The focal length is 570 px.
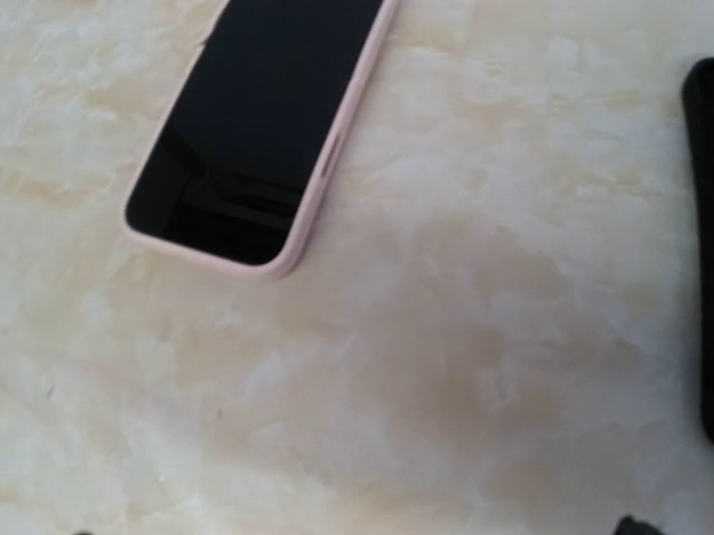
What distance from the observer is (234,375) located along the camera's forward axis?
0.199 meters

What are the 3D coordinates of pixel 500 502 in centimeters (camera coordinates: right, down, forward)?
(4.8, 7.6, 17.3)

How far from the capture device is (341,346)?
0.197 metres

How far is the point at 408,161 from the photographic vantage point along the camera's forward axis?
0.215m

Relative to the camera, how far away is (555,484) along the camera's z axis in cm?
17.2

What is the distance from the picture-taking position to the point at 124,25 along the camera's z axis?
0.859ft

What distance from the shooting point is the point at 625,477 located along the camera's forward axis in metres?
0.169

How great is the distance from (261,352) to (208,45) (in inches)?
5.28

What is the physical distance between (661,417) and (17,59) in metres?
0.339

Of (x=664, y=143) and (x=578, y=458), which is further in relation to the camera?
(x=664, y=143)

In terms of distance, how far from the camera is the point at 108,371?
8.10 inches

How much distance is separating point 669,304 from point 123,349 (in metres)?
0.201

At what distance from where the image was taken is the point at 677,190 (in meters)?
0.197

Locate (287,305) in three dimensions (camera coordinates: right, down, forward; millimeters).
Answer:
(-23, 14, 204)

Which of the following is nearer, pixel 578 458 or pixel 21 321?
pixel 578 458

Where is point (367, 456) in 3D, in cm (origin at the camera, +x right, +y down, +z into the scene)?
(0.5, 6.3, 18.4)

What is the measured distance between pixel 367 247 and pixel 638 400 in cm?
10.9

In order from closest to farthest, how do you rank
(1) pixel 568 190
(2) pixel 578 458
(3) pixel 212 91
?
(2) pixel 578 458 < (1) pixel 568 190 < (3) pixel 212 91

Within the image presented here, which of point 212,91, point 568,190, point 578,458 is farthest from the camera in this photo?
point 212,91

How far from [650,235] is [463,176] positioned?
7.3cm

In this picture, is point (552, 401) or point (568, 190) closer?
point (552, 401)

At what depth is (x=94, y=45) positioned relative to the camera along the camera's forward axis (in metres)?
0.261

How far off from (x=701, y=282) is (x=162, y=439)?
0.202 meters
